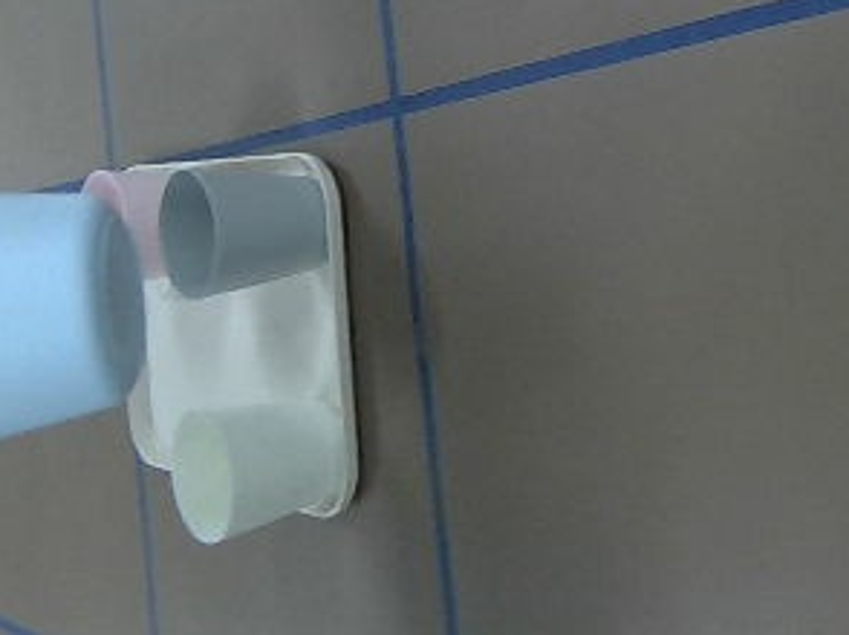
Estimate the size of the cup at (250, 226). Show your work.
Physical size ≈ 9.9 cm
Edge pixels: (160, 235), (324, 220)
Size in pixels = √((324 − 160)² + (235 − 220)²) = 165 px
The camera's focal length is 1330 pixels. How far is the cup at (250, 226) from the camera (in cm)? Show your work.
Distance from the camera = focal length × physical size / size in pixels = 1330 × 9.9 / 165 = 79.8 cm
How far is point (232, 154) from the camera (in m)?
0.896
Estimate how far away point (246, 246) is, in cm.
74.9
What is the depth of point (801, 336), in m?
0.540
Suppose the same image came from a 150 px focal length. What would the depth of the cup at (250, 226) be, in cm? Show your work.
Distance from the camera = focal length × physical size / size in pixels = 150 × 9.9 / 165 = 9.0 cm
